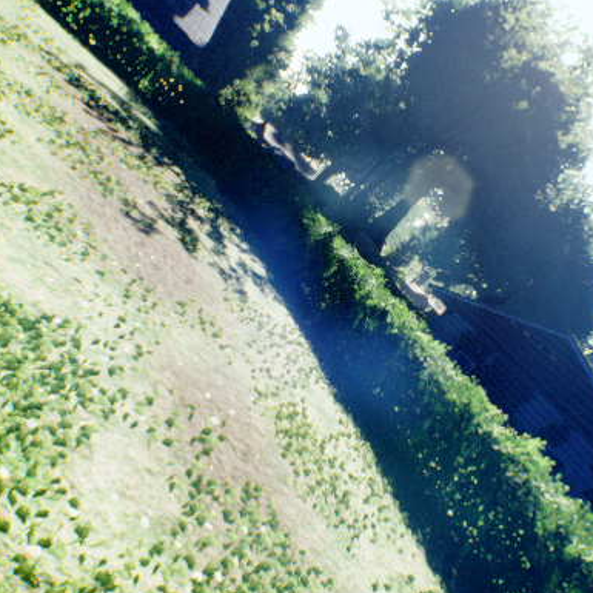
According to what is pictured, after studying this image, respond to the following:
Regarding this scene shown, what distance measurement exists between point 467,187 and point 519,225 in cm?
666

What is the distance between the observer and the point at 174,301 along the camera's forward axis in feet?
26.1

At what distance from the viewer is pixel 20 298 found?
17.7 ft

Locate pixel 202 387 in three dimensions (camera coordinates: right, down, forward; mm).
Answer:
(-1138, 1127, 6581)

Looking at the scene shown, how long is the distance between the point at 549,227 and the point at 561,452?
1555 inches

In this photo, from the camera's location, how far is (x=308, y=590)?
5086 millimetres

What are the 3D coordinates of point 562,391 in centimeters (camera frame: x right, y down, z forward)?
(923, 326, 1613)

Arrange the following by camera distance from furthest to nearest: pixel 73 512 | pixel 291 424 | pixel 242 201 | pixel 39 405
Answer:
pixel 242 201
pixel 291 424
pixel 39 405
pixel 73 512

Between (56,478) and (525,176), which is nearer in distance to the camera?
(56,478)

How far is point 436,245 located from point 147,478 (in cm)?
6125

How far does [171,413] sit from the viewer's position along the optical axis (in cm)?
558

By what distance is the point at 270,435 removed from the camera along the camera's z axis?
23.0 feet

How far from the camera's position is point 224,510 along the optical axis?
4.97 meters

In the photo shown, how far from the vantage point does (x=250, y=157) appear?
2379cm

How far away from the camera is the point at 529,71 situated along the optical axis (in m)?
43.6

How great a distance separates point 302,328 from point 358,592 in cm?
792

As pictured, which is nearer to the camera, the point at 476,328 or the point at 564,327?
the point at 476,328

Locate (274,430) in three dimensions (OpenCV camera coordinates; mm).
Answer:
(-247, 1874, 7242)

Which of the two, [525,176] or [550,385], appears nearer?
[550,385]

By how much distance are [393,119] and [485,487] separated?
163 ft

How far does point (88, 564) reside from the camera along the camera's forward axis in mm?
3581

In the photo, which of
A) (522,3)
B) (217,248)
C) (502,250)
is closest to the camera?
(217,248)

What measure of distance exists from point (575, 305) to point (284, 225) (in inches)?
1762
